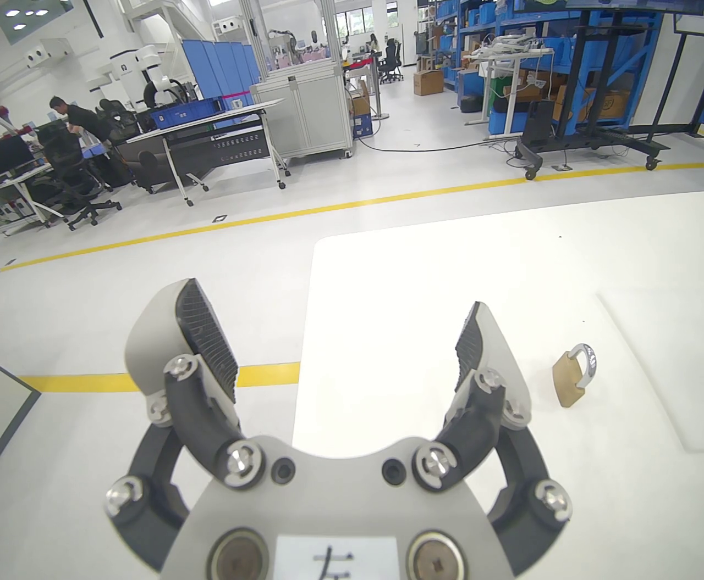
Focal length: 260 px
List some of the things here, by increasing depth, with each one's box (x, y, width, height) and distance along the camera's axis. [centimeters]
- brass padlock: [553, 343, 44, 65], 23.4 cm
- white folding table: [293, 193, 411, 387], 36.6 cm
- black rolling stand: [515, 10, 154, 170], 198.5 cm
- blue plastic bin: [150, 97, 77, 32], 228.6 cm
- white folding table: [126, 99, 164, 107], 253.6 cm
- blue plastic bin: [488, 107, 40, 28], 271.6 cm
- black office chair: [37, 122, 85, 109], 291.5 cm
- blue plastic bin: [479, 2, 17, 22], 327.0 cm
- cardboard box: [350, 80, 21, 37], 337.5 cm
- blue plastic bin: [353, 114, 20, 24], 353.8 cm
- blue plastic bin: [468, 9, 11, 17], 387.1 cm
- cardboard box: [414, 70, 30, 26], 513.9 cm
- black office chair: [378, 39, 25, 44], 641.9 cm

